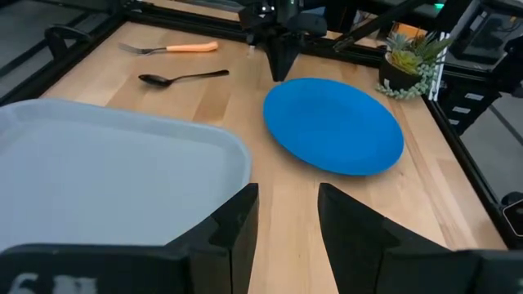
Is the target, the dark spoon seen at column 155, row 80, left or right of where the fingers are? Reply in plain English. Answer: To line up with the dark spoon seen at column 155, row 80, the gripper must shift left.
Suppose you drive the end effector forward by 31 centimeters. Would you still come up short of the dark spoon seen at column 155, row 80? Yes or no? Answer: Yes.
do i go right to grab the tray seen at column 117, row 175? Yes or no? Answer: No.
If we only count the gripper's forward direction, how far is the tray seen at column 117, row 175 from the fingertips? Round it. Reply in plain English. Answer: In the gripper's forward direction, the gap from the tips to the tray seen at column 117, row 175 measures 21 centimeters.
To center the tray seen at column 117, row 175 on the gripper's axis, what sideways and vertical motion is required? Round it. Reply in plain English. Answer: The in-plane displacement from the gripper axis to the tray seen at column 117, row 175 amounts to 20 centimeters to the left and 9 centimeters down.
